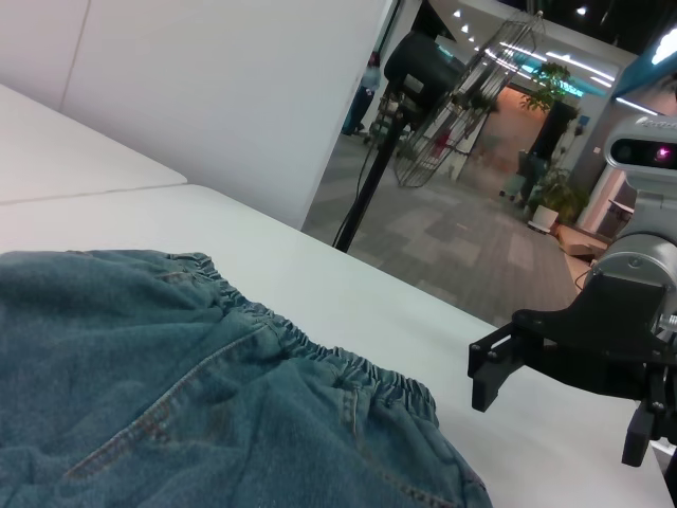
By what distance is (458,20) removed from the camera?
17.176 ft

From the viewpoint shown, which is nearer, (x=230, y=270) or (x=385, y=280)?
(x=230, y=270)

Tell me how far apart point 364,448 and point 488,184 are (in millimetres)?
5065

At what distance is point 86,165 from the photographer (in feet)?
2.365

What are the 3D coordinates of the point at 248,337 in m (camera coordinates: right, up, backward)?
(-0.054, -0.052, -0.421)

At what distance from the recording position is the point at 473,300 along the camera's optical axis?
9.408ft

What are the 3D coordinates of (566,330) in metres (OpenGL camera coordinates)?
(0.129, -0.040, -0.356)

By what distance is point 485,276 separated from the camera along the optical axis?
10.915 feet

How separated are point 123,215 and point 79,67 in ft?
1.277

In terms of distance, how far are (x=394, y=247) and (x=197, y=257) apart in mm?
2715

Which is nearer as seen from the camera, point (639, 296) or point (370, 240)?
point (639, 296)

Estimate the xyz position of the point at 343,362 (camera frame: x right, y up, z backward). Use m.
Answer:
(0.008, -0.074, -0.457)

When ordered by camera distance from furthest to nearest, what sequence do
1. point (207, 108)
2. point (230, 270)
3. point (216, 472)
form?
point (207, 108) → point (230, 270) → point (216, 472)

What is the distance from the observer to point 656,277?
397 millimetres

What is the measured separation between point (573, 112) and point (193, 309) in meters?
5.145

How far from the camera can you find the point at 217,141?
881 mm

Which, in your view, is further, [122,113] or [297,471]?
[122,113]

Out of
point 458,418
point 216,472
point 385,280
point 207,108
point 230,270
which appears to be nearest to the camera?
point 216,472

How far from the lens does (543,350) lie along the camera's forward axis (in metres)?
0.360

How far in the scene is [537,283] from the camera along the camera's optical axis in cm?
364.8

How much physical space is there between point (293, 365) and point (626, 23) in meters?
5.402

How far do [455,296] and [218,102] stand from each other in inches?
82.04

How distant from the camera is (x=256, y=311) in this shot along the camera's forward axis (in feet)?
1.527
